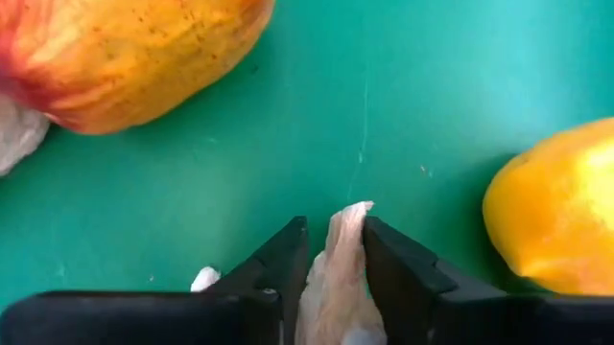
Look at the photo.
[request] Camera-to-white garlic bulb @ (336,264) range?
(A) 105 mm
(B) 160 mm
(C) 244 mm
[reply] (A) 105 mm
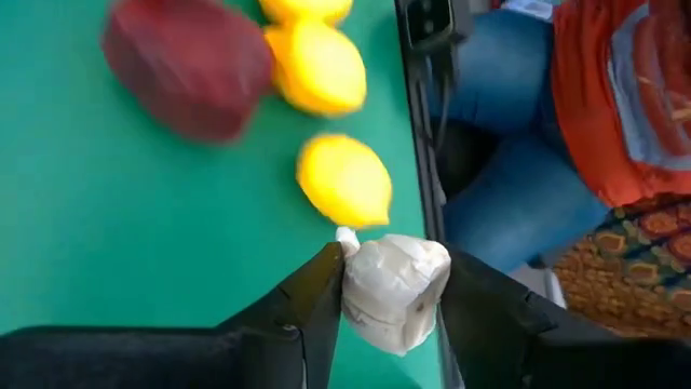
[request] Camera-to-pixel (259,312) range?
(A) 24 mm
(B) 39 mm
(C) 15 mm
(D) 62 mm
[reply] (D) 62 mm
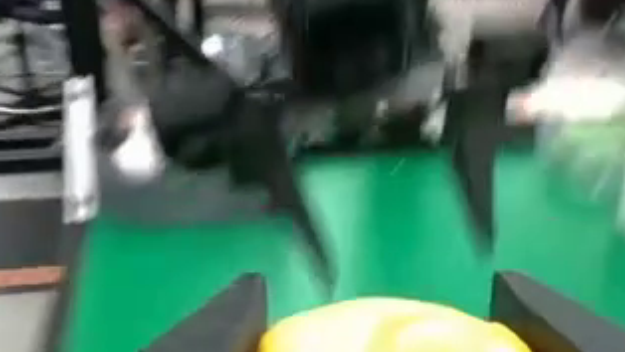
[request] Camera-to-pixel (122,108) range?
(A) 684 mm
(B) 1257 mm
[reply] (A) 684 mm
